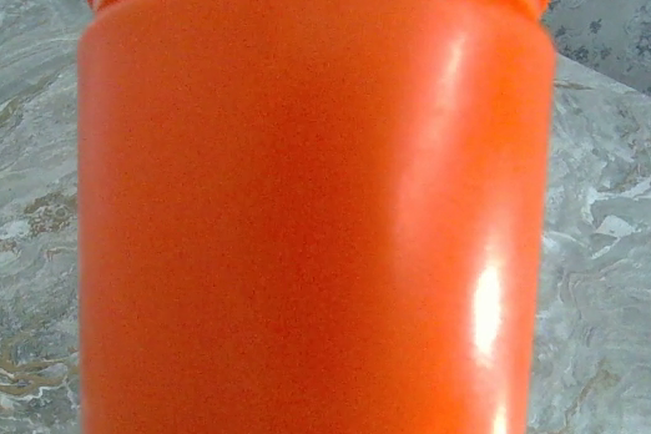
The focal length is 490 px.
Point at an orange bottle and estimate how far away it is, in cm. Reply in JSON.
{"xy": [314, 146], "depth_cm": 4.4}
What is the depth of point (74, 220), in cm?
27.6
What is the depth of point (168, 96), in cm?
4.7
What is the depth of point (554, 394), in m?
0.268
